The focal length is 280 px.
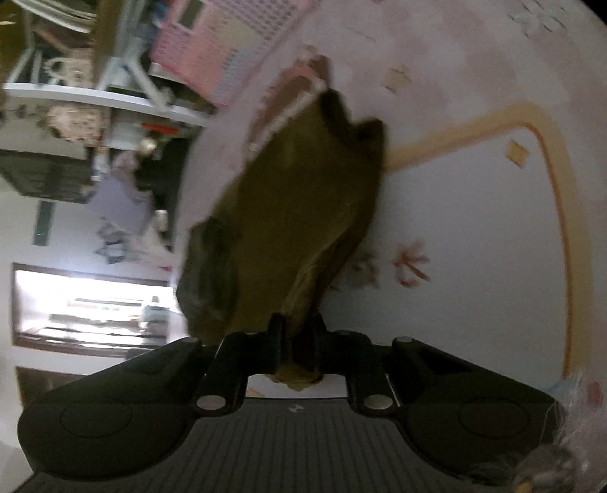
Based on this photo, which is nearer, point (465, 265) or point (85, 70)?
point (465, 265)

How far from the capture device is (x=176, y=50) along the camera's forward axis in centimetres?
40.5

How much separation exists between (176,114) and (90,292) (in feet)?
8.412

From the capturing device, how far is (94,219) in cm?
216.7

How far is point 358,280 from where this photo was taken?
19.3 cm

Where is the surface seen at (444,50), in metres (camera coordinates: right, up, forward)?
(0.105, 0.140, 0.139)

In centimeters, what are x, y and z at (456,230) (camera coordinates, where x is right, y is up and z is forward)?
(8.9, 1.2, 13.6)

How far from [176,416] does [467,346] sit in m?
0.137

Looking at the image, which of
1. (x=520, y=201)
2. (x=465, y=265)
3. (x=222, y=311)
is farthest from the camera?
(x=222, y=311)

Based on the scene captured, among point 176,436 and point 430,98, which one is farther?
point 430,98

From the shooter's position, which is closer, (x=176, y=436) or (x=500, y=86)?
(x=176, y=436)

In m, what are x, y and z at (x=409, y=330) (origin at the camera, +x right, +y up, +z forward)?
(0.069, -0.046, 0.154)

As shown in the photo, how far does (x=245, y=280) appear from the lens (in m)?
0.289

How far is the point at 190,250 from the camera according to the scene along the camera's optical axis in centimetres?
33.7

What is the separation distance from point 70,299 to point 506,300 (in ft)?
10.394

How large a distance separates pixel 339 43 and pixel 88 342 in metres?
3.336

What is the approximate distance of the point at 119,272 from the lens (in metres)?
2.340

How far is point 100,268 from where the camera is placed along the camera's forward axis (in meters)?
2.223

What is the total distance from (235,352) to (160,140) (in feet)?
3.150

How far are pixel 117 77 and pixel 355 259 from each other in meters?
0.743

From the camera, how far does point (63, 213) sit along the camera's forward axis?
1966 millimetres

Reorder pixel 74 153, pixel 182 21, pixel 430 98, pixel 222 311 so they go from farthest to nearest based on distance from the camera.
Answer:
pixel 74 153 > pixel 182 21 > pixel 222 311 > pixel 430 98

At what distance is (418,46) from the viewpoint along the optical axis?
157 mm
